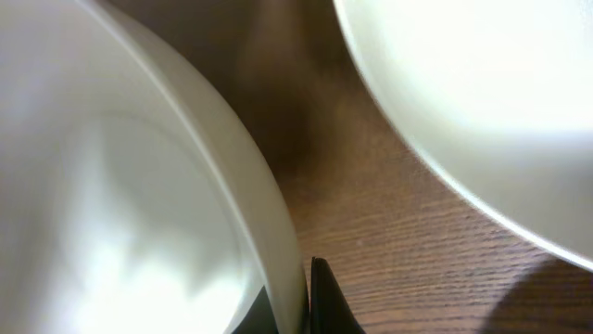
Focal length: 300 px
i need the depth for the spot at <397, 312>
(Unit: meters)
0.14 meters

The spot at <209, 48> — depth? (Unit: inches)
6 inches

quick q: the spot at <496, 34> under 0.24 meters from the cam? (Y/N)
Y

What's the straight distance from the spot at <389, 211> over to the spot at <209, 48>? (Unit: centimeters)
12 centimeters

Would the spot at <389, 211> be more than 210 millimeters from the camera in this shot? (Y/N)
N

